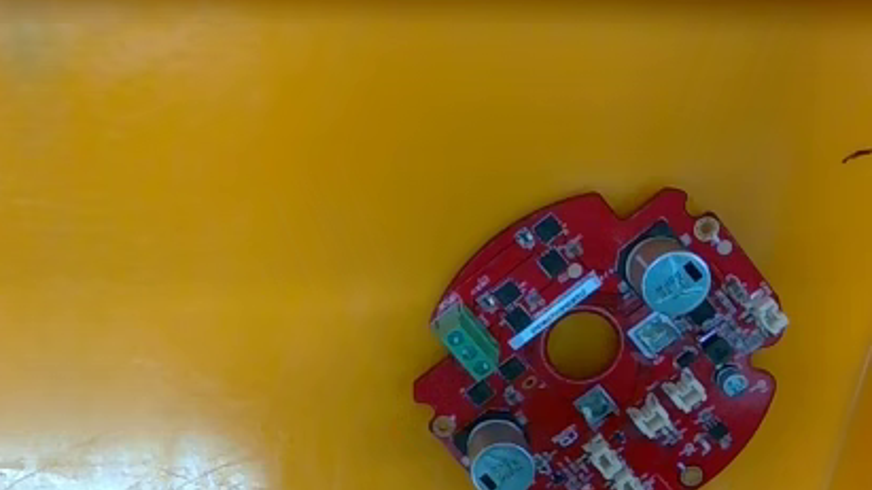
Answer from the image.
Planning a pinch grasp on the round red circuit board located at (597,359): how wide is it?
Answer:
roughly 8.8 cm
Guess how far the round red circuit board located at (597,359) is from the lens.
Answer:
roughly 22.0 cm
